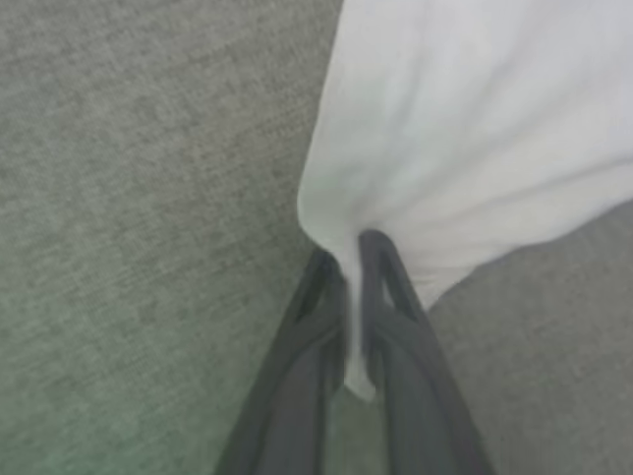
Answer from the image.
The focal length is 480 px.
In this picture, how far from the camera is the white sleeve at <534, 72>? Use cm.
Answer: 9.2
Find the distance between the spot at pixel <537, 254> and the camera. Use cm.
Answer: 9.9
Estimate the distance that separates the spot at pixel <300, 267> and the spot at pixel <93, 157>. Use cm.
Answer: 4.3
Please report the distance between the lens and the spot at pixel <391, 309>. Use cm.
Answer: 8.1
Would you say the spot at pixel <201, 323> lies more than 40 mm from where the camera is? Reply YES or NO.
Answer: YES
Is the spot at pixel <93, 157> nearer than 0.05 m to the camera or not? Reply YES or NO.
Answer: NO
